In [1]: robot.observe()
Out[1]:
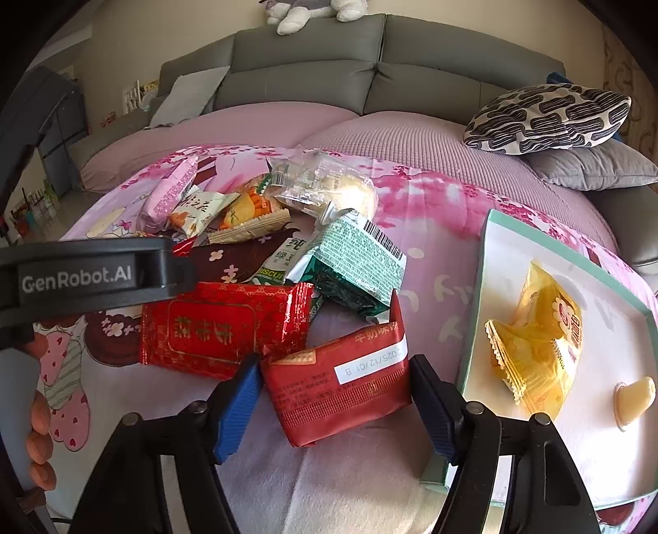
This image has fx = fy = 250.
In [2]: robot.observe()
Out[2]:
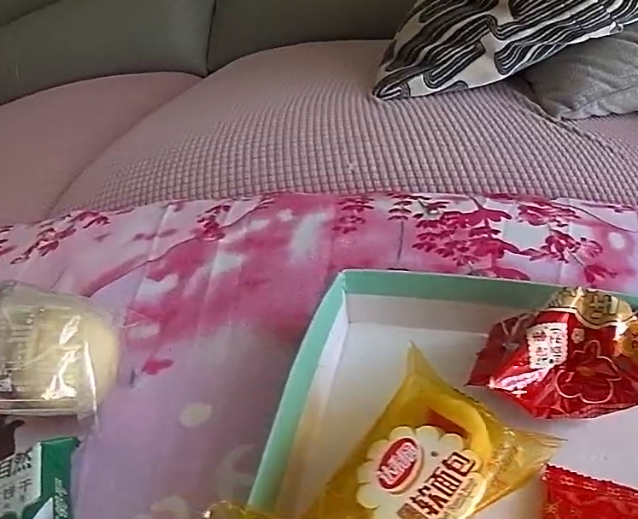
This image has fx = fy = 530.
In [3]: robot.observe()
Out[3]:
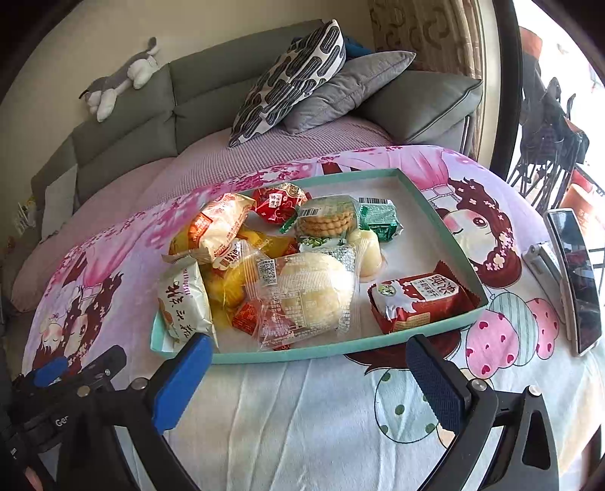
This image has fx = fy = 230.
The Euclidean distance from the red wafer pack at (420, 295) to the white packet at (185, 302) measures 18.4 cm.
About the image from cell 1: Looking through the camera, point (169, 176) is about 20.4 cm away.
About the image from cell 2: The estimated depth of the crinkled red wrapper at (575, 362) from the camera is 18.2 cm.
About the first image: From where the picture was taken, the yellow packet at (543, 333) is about 9.3 cm away.
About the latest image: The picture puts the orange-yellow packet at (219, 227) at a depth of 19.4 cm.
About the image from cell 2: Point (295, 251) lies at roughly 31.5 cm from the camera.
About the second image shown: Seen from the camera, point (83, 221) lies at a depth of 39.8 cm.
